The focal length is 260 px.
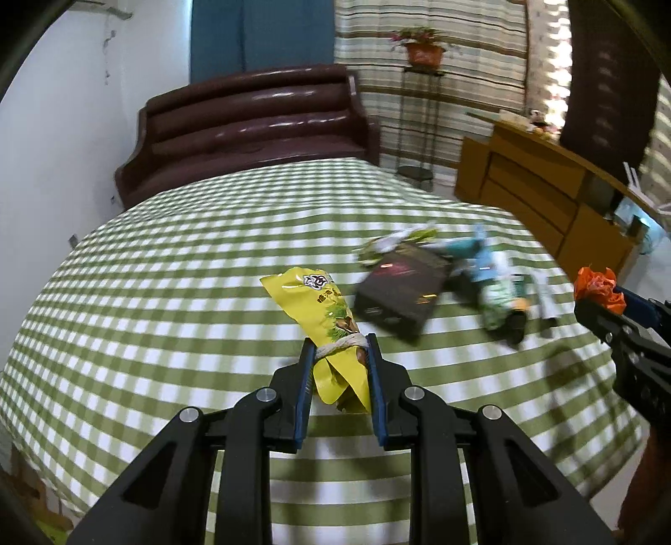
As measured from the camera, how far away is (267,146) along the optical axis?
161.0 centimetres

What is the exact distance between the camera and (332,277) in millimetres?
235

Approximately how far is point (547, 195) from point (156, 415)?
151.4 centimetres

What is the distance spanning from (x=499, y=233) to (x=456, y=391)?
9.15 inches

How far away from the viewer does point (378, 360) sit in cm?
9.5

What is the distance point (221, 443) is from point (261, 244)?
23.7 cm

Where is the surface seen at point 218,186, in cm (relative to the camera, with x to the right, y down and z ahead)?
(-25.2, -19.7, 47.0)

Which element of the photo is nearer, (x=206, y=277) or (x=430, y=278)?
(x=430, y=278)

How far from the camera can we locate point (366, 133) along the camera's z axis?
1.501 m

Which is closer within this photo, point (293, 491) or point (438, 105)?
point (293, 491)

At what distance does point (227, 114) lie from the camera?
1.566 m

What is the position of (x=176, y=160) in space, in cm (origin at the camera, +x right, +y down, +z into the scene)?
(-127.6, -94.6, 156.4)

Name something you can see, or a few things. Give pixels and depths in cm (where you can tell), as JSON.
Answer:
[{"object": "green-white bottle", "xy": [496, 302], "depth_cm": 17.0}, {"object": "wooden cabinet", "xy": [541, 201], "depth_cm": 97.9}, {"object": "yellow snack packet", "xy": [323, 318], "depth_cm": 11.7}, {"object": "orange bag", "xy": [597, 289]}, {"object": "black box", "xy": [400, 289], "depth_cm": 18.8}, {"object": "green checked table", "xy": [167, 273], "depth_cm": 24.0}]

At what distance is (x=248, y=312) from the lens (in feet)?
0.667

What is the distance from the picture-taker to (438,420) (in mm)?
62

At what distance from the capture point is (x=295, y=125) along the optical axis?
1676 mm

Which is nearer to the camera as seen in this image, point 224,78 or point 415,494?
point 415,494

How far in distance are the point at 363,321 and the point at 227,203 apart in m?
0.314
